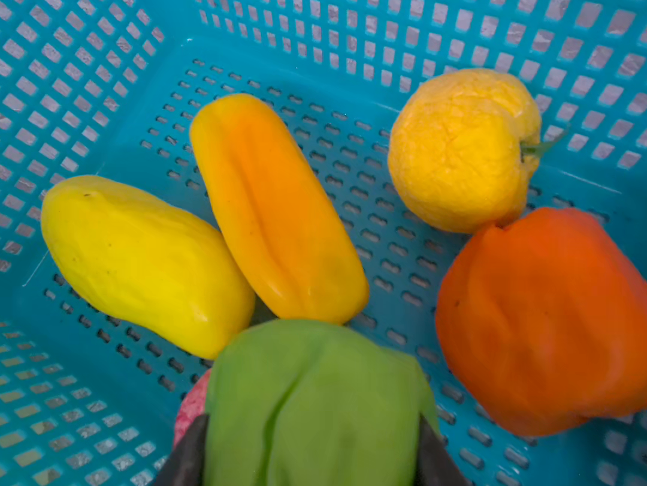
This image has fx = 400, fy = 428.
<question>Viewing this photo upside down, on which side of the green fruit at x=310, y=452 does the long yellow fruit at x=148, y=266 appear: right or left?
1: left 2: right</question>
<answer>2</answer>
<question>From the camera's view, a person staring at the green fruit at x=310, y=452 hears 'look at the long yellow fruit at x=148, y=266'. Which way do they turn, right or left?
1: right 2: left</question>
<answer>2</answer>
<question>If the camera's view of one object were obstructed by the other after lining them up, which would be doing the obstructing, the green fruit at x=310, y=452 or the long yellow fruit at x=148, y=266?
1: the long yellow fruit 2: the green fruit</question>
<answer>2</answer>
